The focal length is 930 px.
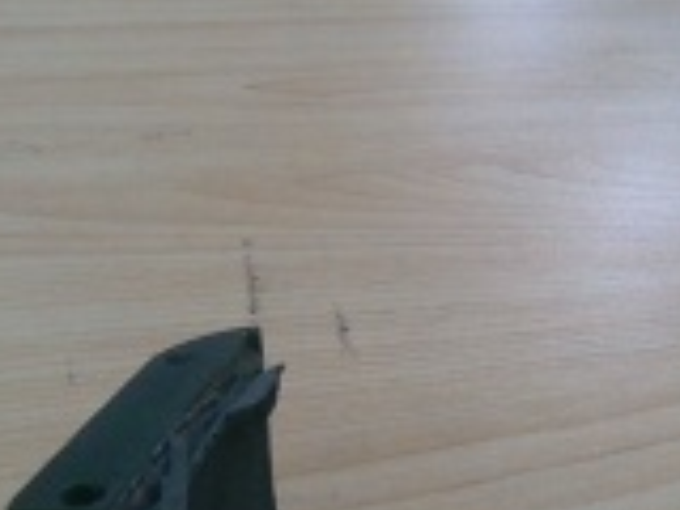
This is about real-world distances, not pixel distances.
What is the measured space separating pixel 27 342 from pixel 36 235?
0.040 meters

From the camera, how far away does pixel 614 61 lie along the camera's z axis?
34.9 cm

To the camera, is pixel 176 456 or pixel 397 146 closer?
pixel 176 456

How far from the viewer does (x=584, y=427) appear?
8.24 inches

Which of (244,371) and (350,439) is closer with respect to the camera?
(244,371)

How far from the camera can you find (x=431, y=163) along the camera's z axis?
0.955ft

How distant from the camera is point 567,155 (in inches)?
11.74

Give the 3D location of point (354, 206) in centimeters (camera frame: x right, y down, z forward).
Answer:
(0.5, -1.4, 27.3)

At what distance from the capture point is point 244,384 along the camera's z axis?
3.67 inches

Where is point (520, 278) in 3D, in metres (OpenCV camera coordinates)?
(0.050, 0.006, 0.249)

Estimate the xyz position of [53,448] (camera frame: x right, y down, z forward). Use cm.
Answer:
(-6.0, 4.1, 20.4)

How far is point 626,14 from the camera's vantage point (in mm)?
380

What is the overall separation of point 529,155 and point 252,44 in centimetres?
11.1

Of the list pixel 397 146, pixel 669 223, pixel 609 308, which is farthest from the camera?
pixel 397 146

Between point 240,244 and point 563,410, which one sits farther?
point 240,244

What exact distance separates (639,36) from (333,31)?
0.123m

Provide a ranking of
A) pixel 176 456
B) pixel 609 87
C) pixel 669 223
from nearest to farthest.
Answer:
1. pixel 176 456
2. pixel 669 223
3. pixel 609 87

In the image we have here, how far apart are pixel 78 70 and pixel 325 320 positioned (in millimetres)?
143

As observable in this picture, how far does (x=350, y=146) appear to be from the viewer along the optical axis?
11.66 inches

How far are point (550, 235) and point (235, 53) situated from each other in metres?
0.137

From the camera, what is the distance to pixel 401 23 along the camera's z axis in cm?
36.5

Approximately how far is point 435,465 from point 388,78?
16.8cm

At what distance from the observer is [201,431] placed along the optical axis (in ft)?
0.271
